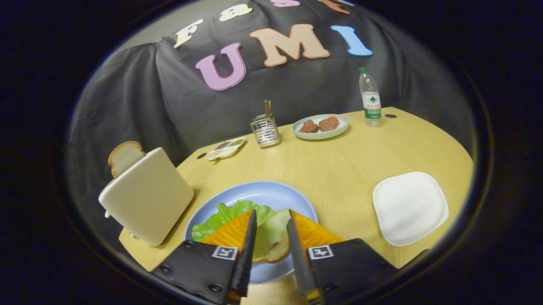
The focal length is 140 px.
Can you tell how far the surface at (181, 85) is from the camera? 63.0 cm
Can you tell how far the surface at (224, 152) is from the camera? 52.3 cm
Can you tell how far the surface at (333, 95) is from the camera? 63.8 cm
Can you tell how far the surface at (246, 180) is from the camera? 34.1 cm
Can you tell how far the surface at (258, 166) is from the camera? 38.5 cm
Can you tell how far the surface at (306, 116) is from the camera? 72.3 cm
